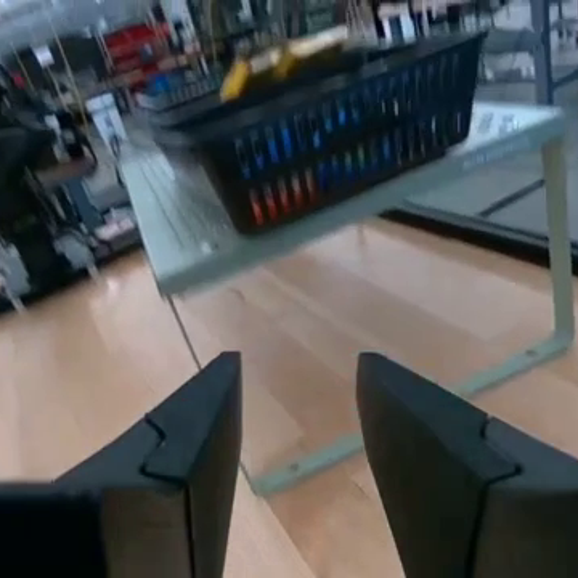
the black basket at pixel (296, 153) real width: 53 millimetres.
